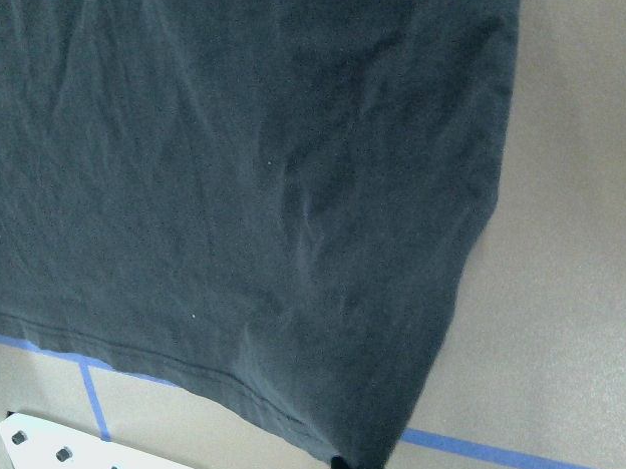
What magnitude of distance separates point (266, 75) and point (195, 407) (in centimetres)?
23.2

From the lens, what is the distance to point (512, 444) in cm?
22.6

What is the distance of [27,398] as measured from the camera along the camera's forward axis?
1.388ft

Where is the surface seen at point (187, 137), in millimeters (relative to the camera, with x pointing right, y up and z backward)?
(-65, 50, -241)

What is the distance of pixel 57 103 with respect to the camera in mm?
273

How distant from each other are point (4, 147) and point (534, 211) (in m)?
0.319

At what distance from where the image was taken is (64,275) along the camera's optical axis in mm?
325

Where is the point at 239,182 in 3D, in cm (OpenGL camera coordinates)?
(-3.7, 2.6, -23.6)

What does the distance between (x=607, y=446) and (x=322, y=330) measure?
0.139 metres

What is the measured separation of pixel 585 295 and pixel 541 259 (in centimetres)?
2.3

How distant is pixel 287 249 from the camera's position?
0.237m

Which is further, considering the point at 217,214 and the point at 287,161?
the point at 217,214

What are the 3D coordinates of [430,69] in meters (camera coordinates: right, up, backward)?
(0.046, 0.065, -0.181)

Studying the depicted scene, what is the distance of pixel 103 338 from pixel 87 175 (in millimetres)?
121

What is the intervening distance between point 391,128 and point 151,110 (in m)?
0.130

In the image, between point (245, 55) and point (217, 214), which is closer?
point (245, 55)

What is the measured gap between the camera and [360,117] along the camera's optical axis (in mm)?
199

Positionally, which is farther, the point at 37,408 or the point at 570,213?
the point at 37,408

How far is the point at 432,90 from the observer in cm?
18.3

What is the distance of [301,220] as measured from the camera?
0.743 feet

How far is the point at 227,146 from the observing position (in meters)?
0.232

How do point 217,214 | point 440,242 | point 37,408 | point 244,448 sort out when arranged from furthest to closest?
point 37,408, point 244,448, point 217,214, point 440,242

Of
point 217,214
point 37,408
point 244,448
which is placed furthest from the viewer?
point 37,408
